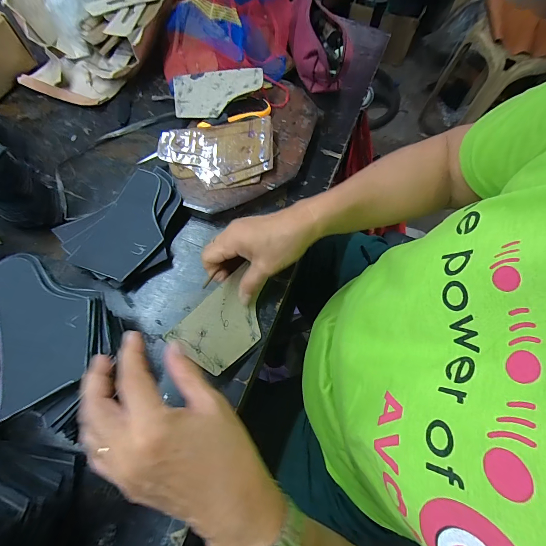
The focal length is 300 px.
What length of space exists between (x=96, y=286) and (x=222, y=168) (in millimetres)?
217

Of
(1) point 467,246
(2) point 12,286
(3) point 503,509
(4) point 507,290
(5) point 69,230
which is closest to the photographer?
(3) point 503,509

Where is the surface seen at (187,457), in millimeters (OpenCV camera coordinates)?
(-51, 110, 177)

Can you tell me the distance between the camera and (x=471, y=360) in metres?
0.198

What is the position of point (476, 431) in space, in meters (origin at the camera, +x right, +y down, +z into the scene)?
(0.114, 0.089, 0.168)

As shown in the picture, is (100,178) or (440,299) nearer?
(440,299)

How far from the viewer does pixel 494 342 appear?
7.43 inches

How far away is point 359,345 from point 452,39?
1.758 meters

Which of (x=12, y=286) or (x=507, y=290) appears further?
(x=12, y=286)

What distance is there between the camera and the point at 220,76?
17.13 inches

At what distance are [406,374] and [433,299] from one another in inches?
2.39

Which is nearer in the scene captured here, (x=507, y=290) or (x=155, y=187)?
(x=507, y=290)

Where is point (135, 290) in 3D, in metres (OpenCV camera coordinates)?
(-0.167, 0.021, 0.363)

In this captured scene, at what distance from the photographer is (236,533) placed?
0.589 ft

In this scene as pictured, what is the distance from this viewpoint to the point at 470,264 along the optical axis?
0.666ft

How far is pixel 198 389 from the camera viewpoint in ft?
0.703

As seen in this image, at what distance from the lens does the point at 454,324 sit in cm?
21.0

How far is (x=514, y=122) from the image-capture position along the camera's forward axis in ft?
0.788

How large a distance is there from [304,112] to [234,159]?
14.2 cm

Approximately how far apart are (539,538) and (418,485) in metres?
0.064

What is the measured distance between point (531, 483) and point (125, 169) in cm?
50.3

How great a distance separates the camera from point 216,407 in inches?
8.15

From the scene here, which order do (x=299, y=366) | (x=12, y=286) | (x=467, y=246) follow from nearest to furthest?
(x=467, y=246)
(x=12, y=286)
(x=299, y=366)
